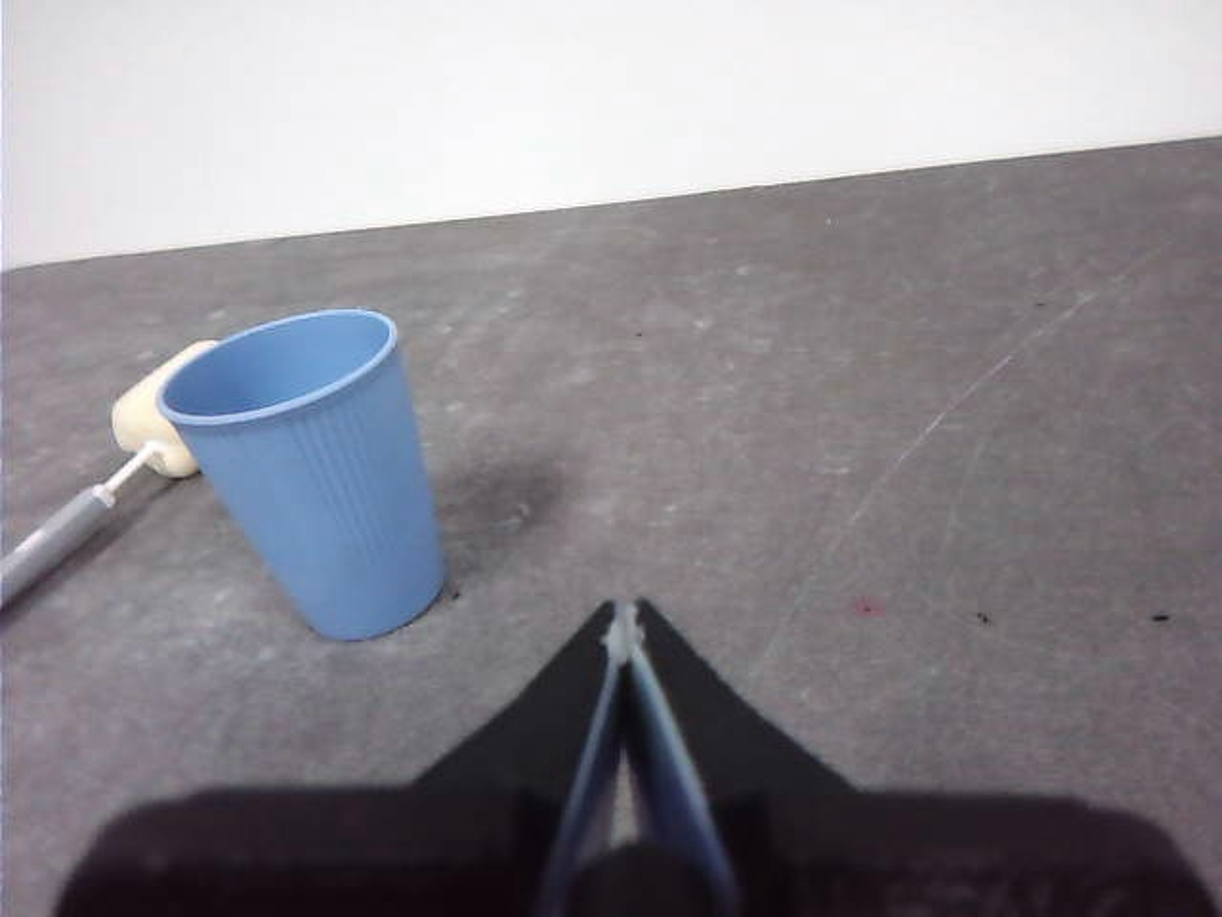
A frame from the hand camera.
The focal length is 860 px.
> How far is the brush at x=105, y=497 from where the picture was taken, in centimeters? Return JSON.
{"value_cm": 41.8}
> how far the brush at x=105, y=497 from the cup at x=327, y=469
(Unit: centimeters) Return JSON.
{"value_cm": 21.1}
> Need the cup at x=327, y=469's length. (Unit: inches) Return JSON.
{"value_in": 4.8}
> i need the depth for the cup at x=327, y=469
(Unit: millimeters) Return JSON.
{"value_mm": 277}
